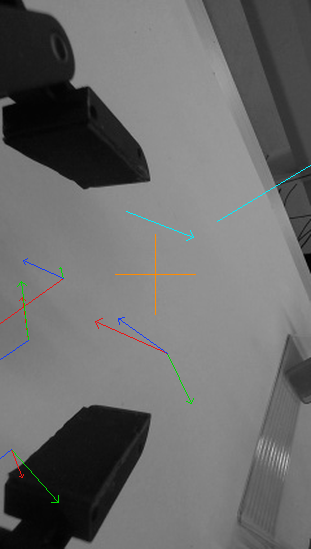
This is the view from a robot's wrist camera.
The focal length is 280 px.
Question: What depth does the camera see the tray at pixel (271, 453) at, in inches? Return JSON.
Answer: {"answer_in": 14.6}

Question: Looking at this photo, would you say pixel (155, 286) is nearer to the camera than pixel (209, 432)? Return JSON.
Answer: {"answer": true}

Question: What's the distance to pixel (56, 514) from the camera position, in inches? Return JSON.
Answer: {"answer_in": 2.5}

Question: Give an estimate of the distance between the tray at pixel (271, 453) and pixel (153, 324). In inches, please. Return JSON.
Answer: {"answer_in": 11.0}

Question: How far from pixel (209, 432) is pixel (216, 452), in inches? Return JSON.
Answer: {"answer_in": 1.1}

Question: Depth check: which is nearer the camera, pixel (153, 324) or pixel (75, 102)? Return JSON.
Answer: {"answer": "pixel (75, 102)"}

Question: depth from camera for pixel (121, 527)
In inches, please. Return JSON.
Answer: {"answer_in": 8.3}

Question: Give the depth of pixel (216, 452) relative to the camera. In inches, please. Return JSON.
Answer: {"answer_in": 11.8}

